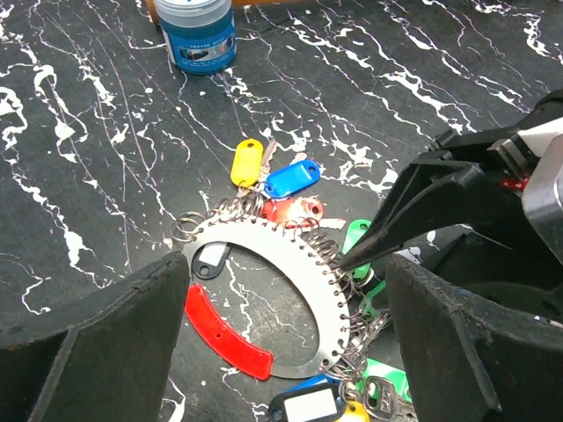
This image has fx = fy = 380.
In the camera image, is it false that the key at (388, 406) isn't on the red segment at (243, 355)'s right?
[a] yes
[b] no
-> [a]
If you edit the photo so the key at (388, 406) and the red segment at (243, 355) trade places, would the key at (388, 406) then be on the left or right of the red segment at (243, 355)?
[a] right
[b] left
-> [b]
